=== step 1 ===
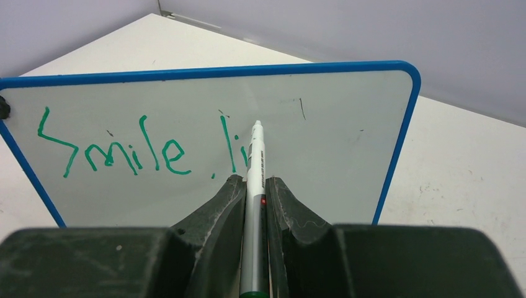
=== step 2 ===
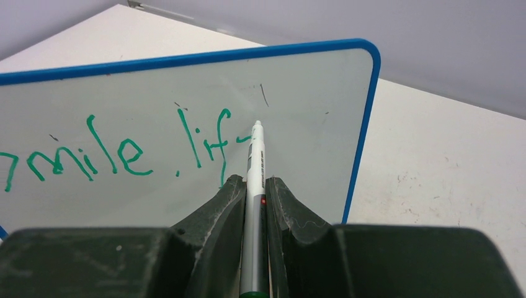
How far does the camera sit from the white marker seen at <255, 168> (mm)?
142 mm.
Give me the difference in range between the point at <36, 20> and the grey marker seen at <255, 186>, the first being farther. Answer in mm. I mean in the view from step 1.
416 mm.
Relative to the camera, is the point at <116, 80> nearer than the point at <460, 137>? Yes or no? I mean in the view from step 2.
Yes.
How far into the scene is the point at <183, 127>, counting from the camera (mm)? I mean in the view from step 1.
199 mm.
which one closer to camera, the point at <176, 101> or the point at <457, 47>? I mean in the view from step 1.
The point at <176, 101>.
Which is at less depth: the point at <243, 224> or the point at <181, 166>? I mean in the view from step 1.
The point at <243, 224>.
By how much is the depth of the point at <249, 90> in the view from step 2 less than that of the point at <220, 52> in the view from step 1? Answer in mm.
446 mm.
